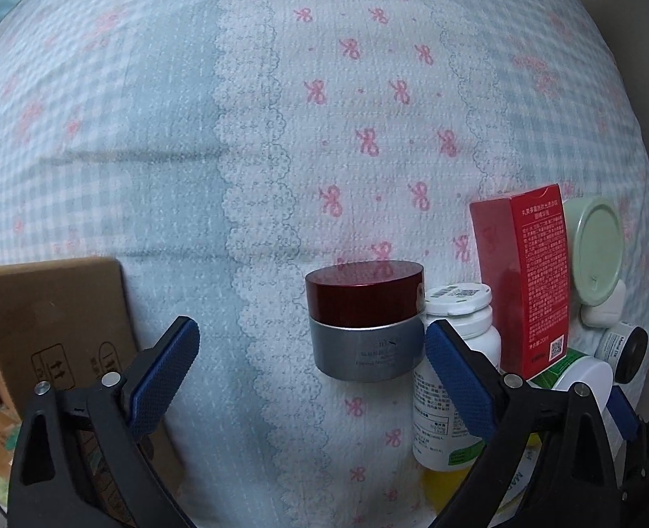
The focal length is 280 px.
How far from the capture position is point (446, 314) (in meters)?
0.119

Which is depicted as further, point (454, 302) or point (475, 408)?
point (454, 302)

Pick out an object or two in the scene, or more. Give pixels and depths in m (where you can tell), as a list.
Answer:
- glossy red carton (523, 278): 0.111 m
- white plastic pill bottle (436, 415): 0.118 m
- brown cardboard box (51, 319)
- squat round jar (364, 320): 0.103 m

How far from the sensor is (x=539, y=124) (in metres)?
0.138

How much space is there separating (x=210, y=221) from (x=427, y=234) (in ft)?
0.378

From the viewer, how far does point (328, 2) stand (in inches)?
4.93

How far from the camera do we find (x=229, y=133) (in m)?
0.132

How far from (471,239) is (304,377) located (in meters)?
0.122

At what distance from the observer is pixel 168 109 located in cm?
12.8

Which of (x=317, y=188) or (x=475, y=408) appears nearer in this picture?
(x=475, y=408)

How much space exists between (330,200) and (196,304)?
91 mm

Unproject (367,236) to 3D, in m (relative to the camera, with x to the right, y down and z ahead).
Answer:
(0.022, -0.014, 0.143)

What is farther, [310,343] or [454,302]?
[310,343]

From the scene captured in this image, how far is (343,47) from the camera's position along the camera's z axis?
13.0cm

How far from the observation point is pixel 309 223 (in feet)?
0.461

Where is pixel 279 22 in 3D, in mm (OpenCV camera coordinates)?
(-26, -147, 126)

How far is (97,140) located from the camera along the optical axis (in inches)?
4.94

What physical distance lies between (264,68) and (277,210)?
0.083 meters
